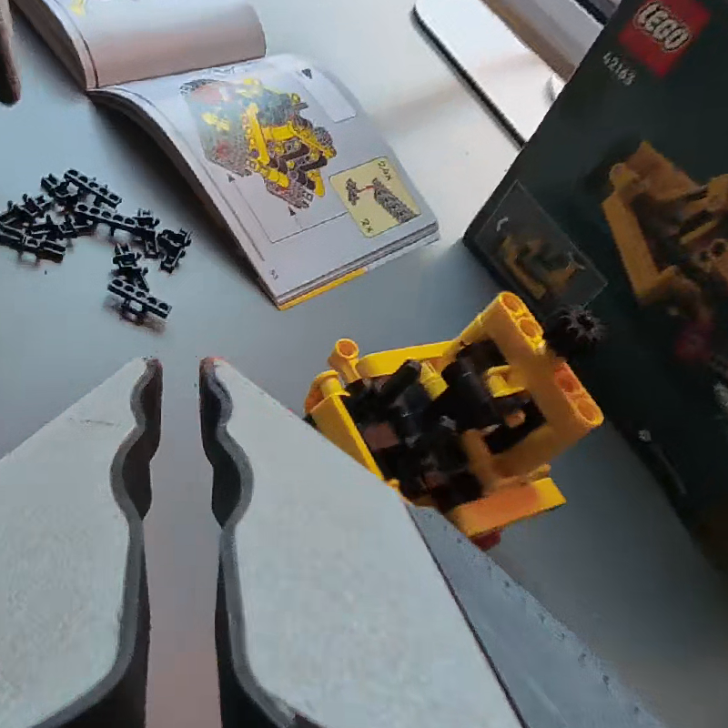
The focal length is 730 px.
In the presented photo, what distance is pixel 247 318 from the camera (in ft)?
0.816

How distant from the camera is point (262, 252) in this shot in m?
0.264

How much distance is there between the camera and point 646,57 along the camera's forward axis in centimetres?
25.8

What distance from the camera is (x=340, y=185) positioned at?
0.304m

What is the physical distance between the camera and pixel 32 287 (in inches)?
8.32

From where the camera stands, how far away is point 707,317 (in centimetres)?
26.7

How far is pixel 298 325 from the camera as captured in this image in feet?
0.848

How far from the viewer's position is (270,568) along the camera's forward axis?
8.4 centimetres

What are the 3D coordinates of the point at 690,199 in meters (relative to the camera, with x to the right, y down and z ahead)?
(0.093, -0.048, 0.261)

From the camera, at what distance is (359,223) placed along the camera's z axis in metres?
0.302
